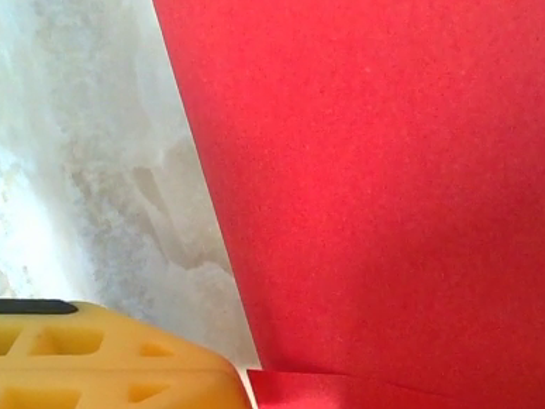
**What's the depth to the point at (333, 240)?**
0.076 m

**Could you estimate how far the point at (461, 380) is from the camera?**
0.063 m

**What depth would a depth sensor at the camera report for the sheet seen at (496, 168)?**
0.054 m

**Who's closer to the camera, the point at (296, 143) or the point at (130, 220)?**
the point at (296, 143)

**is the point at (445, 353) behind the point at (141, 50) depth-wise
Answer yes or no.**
no

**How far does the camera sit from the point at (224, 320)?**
0.108 m

